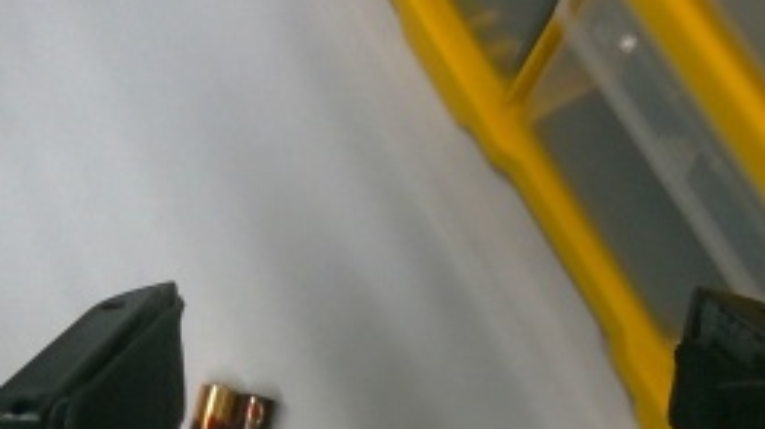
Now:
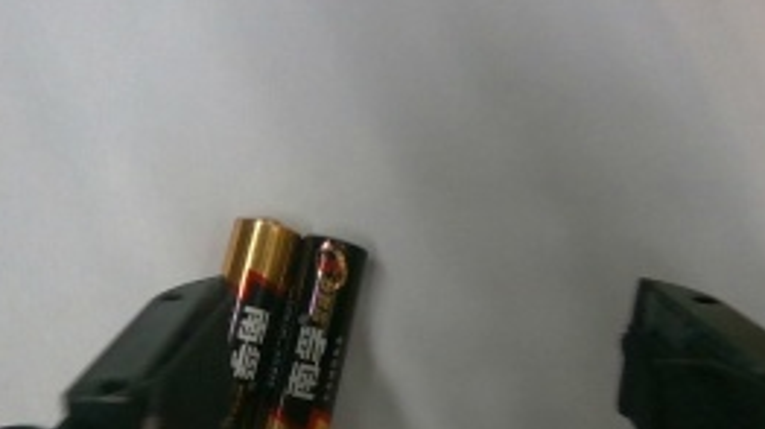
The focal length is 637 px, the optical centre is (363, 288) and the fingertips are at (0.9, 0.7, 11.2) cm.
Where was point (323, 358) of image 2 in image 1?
out of view
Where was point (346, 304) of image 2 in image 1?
out of view
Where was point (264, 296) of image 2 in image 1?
[217, 428]
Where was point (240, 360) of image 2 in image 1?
out of view
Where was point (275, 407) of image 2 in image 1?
out of view
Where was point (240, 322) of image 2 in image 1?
out of view
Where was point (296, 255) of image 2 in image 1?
[235, 405]
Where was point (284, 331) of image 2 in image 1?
out of view
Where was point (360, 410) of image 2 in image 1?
out of view
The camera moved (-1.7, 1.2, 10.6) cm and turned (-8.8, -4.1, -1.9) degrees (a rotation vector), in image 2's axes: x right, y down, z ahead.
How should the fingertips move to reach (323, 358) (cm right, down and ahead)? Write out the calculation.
Same point in image 1: out of view, so can't triangulate
Depth ≈ 12.4 cm
Right of the camera = (x − centre x) × depth ÷ focal length = (323 − 363) × 12.4 ÷ 637 = -0.8 cm
Down from the camera = (y − centre y) × depth ÷ focal length = (358 − 288) × 12.4 ÷ 637 = 1.4 cm
From the fingertips = (right, down, depth) − fingertips = (-0.8, 1.4, 12.4) − (0.9, 0.7, 11.2) = (-1.7, 0.7, 1.2) cm
Would the fingertips close on that exact spot? maybe
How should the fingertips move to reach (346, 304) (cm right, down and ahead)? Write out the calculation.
Same point in image 1: out of view, so can't triangulate
Depth ≈ 12.7 cm
Right of the camera = (x − centre x) × depth ÷ focal length = (346 − 363) × 12.7 ÷ 637 = -0.3 cm
Down from the camera = (y − centre y) × depth ÷ focal length = (304 − 288) × 12.7 ÷ 637 = 0.3 cm
From the fingertips = (right, down, depth) − fingertips = (-0.3, 0.3, 12.7) − (0.9, 0.7, 11.2) = (-1.2, -0.4, 1.5) cm
Would the fingertips close on that exact spot? maybe
